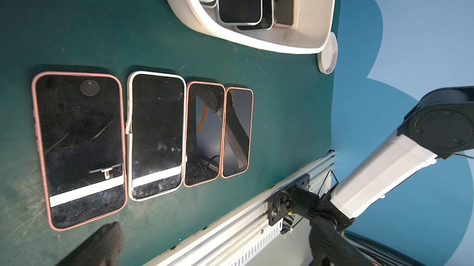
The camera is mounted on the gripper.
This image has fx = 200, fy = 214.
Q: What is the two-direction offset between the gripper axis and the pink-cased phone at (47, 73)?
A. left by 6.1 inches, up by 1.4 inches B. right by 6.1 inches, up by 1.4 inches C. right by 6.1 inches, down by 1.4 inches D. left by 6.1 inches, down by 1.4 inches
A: A. left by 6.1 inches, up by 1.4 inches
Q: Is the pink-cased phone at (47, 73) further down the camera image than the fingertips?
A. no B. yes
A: A. no
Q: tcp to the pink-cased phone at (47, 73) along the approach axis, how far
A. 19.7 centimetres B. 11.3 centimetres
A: B. 11.3 centimetres
